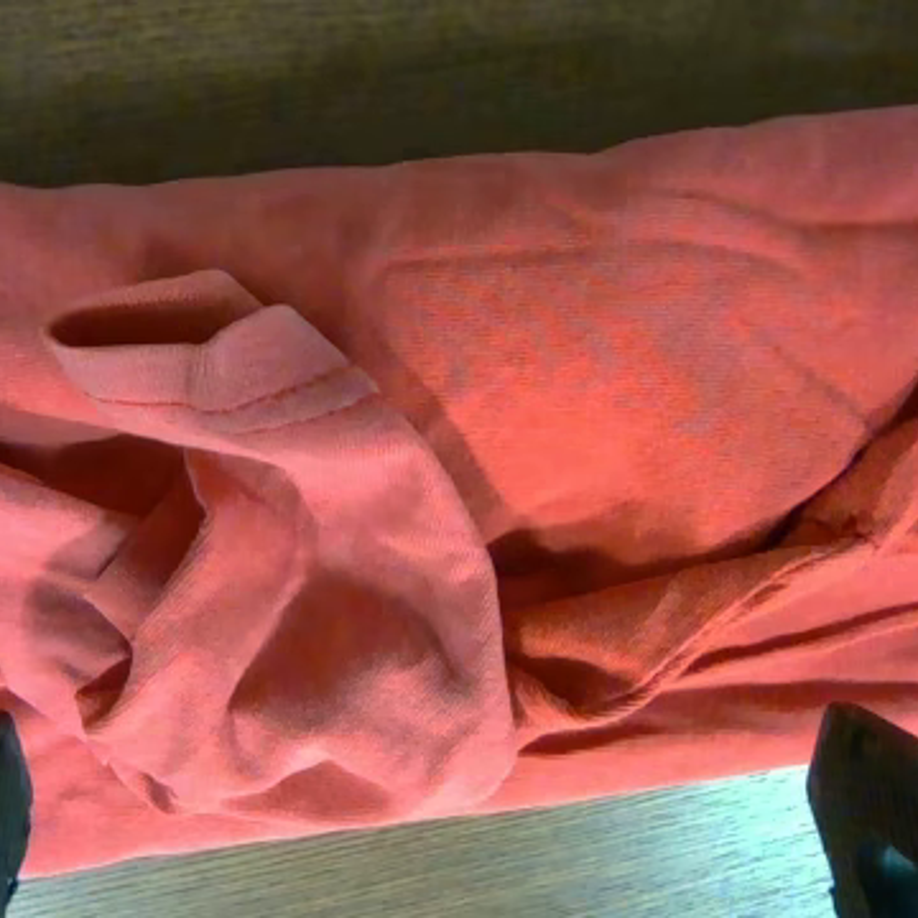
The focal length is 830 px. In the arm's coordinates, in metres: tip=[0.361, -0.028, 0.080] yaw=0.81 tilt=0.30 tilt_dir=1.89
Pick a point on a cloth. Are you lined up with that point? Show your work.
Cloth: at (414, 485)
Going straight down, the gripper lands at: (374, 584)
Offset right in the picture ≈ 0.006 m
Offset up in the picture ≈ 0.021 m
Picture right, in the arm's axes = (cos(yaw), sin(yaw)) = (cos(0.81), sin(0.81)) = (0.689, 0.724)
Picture up, in the arm's axes = (-sin(yaw), cos(yaw)) = (-0.724, 0.689)
Move = offset right * picture right + offset up * picture up = 0.006 * (0.689, 0.724) + 0.021 * (-0.724, 0.689) = (-0.011, 0.019) m
Target = tip + move = (0.361, -0.028) + (-0.011, 0.019) = (0.350, -0.009) m
Distance to move = sqrt((-0.011)^2 + 0.019^2) = 0.022 m
Lined up (within 0.02 m)? 0.022 >= 0.02, so no
